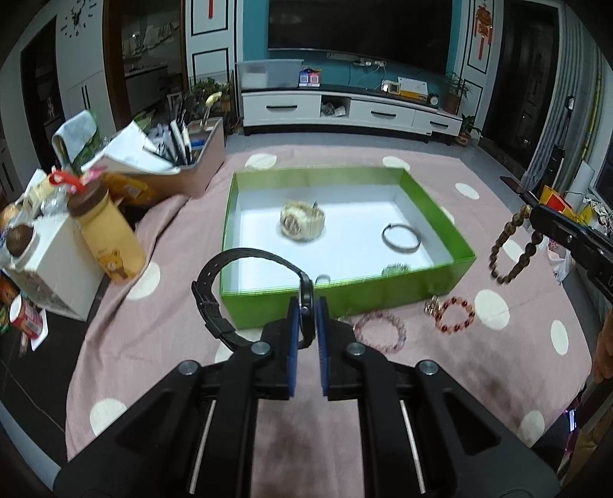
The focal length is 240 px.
Between the green box at x=383, y=293 and the pink polka-dot cloth at x=153, y=345, the distance is 25.8 cm.
From the black watch at x=215, y=303 to the yellow bear bottle at x=107, y=238 it is 21.8 cm.
Comparing how far the green box at x=383, y=293 and the cream watch at x=303, y=220 are from the camera, the farther is the cream watch.
Of the yellow bear bottle at x=107, y=238 and point x=128, y=382, the more distant from the viewpoint is the yellow bear bottle at x=107, y=238.
Between point x=444, y=399 and point x=341, y=64, the greater distance from the camera belongs to point x=341, y=64.
The range from the camera to point x=163, y=228 is 32.4 cm.
The z-distance from the camera to the black watch at x=215, y=303 is 12.3 cm.
Subtracting the depth of point x=225, y=226 from that of point x=330, y=87 gives 136.5 cm.
